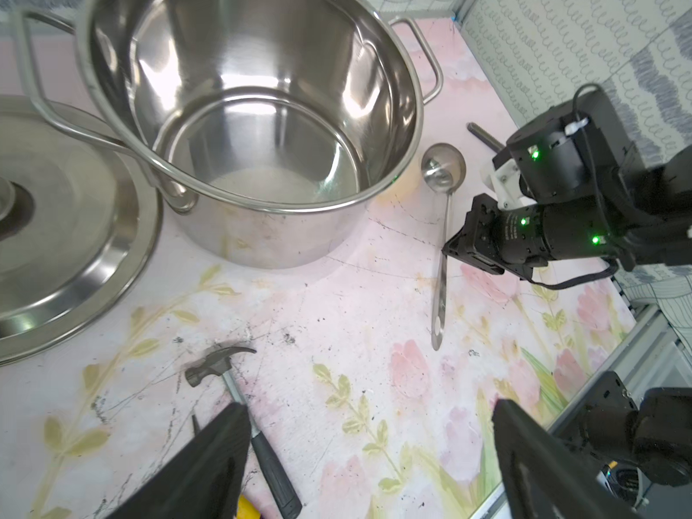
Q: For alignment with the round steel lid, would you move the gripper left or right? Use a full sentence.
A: With the gripper as reference, the round steel lid sits to the left.
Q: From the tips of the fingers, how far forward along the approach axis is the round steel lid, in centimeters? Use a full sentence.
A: Projected onto the approach axis, the distance from the fingertips to the round steel lid comes to 21.8cm.
